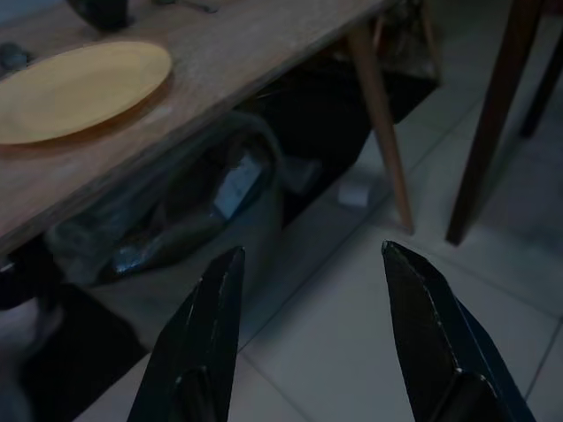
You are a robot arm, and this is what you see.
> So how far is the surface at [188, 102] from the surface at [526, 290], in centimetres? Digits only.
86.0
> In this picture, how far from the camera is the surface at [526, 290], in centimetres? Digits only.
83.8
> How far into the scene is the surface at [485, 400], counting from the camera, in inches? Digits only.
2.5
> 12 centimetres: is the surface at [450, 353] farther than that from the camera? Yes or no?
No
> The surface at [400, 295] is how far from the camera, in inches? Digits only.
3.8
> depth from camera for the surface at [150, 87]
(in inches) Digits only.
16.1
